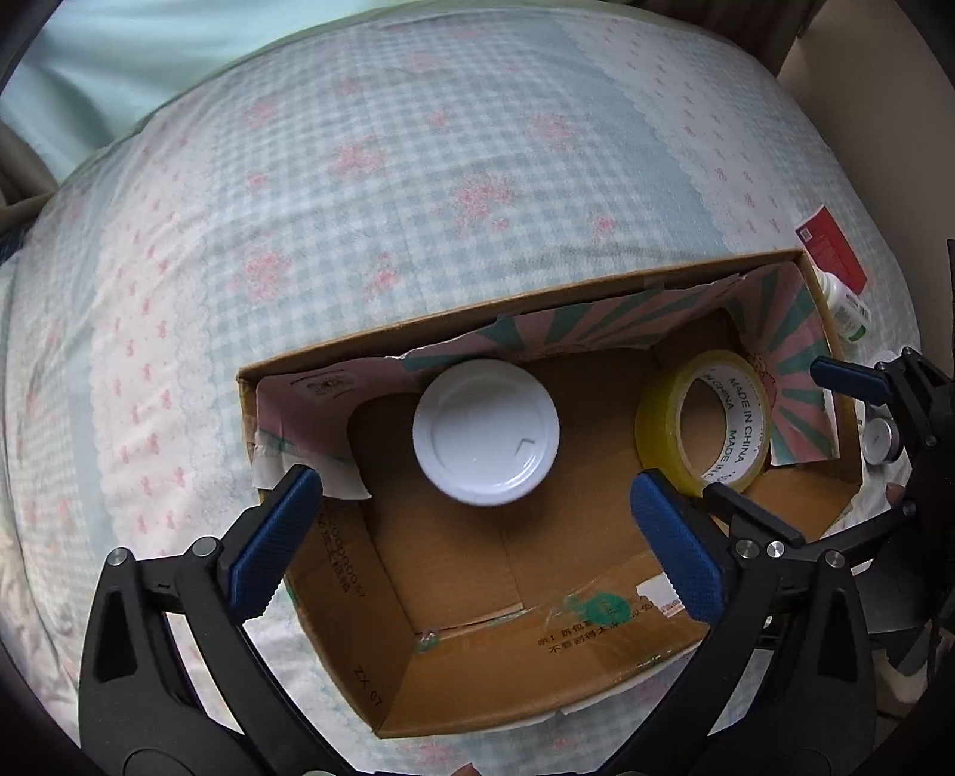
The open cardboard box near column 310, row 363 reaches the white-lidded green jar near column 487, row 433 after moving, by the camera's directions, 6.6 centimetres to the right, 3.1 centimetres down and 3.7 centimetres forward.
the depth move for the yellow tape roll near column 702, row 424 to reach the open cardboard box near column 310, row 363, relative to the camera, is closer
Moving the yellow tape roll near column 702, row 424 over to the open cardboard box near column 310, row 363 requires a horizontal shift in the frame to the left.
